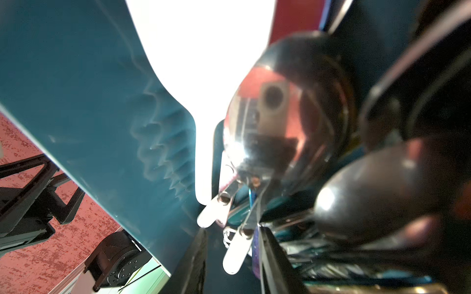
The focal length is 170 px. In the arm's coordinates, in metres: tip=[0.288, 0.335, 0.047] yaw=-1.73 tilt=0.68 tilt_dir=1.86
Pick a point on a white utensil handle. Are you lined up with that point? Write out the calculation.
White utensil handle: at (234, 256)
Where the gripper would land if lowered straight down: (239, 228)
Error right in the image ≈ 0.002 m
Error up in the image ≈ -0.029 m
Image right, in the arm's axes = (cos(yaw), sin(yaw)) = (cos(-1.73), sin(-1.73)) = (-0.159, -0.987)
Image up, in the arm's axes = (-sin(yaw), cos(yaw)) = (0.987, -0.159)
Move = error right * image right + error up * image up = 0.002 * (-0.159, -0.987) + (-0.029) * (0.987, -0.159) = (-0.029, 0.003) m
Goal = tip + move = (0.288, 0.335) + (-0.029, 0.003) = (0.259, 0.338) m
Length of the move = sqrt((-0.029)^2 + 0.003^2) = 0.029 m
Lined up (within 0.02 m)? 0.029 >= 0.02, so no
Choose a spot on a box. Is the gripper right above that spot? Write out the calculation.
Box: at (76, 102)
Where the gripper would land if lowered straight down: (239, 228)
Error right in the image ≈ -0.049 m
Error up in the image ≈ 0.074 m
Image right, in the arm's axes = (cos(yaw), sin(yaw)) = (cos(-1.73), sin(-1.73)) = (-0.159, -0.987)
Image up, in the arm's axes = (-sin(yaw), cos(yaw)) = (0.987, -0.159)
Move = error right * image right + error up * image up = -0.049 * (-0.159, -0.987) + 0.074 * (0.987, -0.159) = (0.081, 0.037) m
Goal = tip + move = (0.288, 0.335) + (0.081, 0.037) = (0.369, 0.372) m
Length of the move = sqrt(0.081^2 + 0.037^2) = 0.089 m
Lined up (within 0.02 m)? 0.089 >= 0.02, so no
